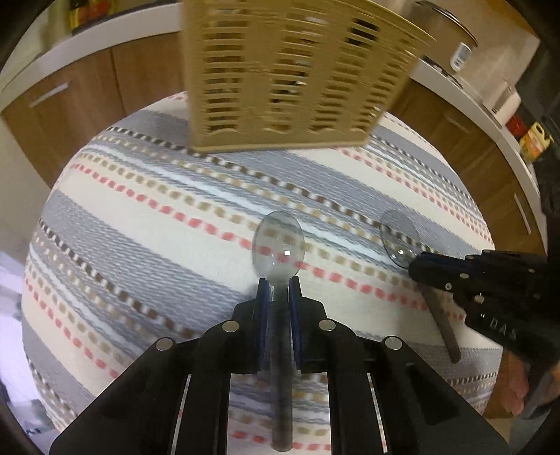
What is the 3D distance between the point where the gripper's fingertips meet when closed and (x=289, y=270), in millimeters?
14

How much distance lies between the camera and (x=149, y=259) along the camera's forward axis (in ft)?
0.409

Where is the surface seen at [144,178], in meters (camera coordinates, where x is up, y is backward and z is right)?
(0.043, -0.147, -0.111)

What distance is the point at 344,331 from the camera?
74mm

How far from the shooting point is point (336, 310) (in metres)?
0.134

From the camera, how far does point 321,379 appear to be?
0.113 metres

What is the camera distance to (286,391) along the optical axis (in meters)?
0.103

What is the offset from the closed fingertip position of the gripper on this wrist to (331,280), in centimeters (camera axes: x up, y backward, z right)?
(0.2, -1.2, 3.6)

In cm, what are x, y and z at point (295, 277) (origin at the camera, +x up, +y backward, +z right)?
(-2.7, -12.5, 0.9)

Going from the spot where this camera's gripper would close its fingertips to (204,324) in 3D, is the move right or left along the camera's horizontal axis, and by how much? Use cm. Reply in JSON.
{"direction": "left", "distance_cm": 4.6}

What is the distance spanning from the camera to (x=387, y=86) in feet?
0.444

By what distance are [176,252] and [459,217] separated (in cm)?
30.7

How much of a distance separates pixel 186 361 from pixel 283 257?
9.0 centimetres

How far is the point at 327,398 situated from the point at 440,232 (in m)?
0.195

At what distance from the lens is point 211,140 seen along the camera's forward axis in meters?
0.158

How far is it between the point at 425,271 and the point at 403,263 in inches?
1.02

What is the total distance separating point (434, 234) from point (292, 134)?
0.565 feet

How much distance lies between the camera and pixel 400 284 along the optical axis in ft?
0.495

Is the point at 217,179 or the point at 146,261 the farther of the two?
the point at 217,179

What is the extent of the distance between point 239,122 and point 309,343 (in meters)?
0.152

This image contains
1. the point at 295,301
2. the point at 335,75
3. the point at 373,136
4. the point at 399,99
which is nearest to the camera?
the point at 295,301

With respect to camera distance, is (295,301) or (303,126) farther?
(303,126)

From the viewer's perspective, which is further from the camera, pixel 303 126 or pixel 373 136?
pixel 373 136

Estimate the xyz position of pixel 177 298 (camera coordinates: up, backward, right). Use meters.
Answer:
(-0.041, -0.119, -0.064)

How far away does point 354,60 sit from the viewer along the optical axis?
0.356 ft

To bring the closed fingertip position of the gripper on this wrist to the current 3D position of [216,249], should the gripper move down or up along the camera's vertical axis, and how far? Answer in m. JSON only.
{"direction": "up", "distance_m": 0.023}

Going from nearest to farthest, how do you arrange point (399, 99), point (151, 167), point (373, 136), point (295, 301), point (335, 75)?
point (295, 301) < point (335, 75) < point (151, 167) < point (373, 136) < point (399, 99)
